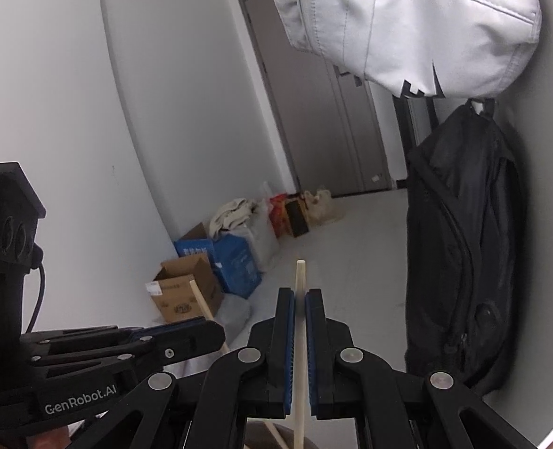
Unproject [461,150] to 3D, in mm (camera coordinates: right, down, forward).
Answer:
(191, -77, 251)

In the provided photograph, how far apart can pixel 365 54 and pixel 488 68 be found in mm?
104

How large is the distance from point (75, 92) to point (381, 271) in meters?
1.594

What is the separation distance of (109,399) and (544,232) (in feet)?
1.101

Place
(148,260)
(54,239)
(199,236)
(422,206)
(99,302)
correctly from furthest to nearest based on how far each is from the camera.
1. (199,236)
2. (148,260)
3. (99,302)
4. (54,239)
5. (422,206)

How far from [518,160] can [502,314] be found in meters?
0.174

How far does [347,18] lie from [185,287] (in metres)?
1.091

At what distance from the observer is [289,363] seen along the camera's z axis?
0.080 metres

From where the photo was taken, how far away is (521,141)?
0.704ft

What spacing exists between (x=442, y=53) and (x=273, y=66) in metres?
2.347

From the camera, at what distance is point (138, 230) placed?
1204mm

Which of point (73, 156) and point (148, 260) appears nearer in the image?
point (73, 156)

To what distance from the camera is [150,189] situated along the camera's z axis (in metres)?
1.310

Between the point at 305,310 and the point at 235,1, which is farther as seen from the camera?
the point at 235,1

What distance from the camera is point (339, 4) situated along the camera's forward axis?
6.46 inches

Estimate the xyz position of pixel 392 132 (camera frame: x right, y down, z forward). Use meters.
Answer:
(0.887, -0.714, 2.037)

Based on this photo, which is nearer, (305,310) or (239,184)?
(305,310)

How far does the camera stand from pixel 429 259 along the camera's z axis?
0.258 metres

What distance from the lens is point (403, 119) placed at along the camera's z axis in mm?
698

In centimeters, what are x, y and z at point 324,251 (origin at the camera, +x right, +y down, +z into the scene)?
(27.4, 15.3, 165.1)

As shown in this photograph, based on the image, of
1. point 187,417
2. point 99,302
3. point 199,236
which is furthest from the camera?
point 199,236

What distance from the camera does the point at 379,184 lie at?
2.283 metres

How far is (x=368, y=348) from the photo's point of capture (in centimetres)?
89.5
